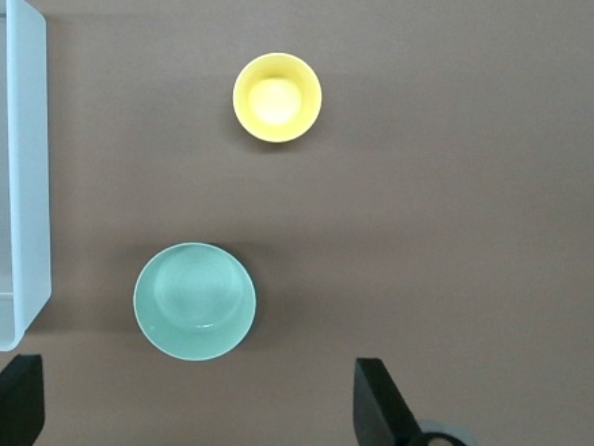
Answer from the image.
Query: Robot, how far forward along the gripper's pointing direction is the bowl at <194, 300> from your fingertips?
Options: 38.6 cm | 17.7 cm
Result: 38.6 cm
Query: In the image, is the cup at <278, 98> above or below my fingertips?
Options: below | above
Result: above
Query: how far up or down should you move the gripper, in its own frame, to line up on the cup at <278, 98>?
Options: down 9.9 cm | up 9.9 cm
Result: up 9.9 cm
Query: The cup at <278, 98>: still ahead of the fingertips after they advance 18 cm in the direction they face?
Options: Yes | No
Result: Yes
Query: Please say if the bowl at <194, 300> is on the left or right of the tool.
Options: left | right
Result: left
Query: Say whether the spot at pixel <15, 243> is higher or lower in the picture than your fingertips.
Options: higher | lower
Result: higher
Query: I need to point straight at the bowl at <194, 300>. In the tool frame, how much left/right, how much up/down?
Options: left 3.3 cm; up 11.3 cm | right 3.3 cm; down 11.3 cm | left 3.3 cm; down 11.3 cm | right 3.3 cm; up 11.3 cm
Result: left 3.3 cm; down 11.3 cm
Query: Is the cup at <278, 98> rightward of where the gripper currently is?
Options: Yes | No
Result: Yes
